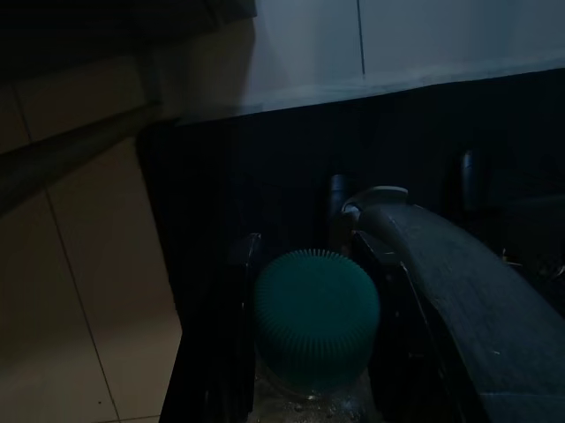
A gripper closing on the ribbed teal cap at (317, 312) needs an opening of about 2.6 centimeters.
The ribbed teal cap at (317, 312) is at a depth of 7.3 centimeters.
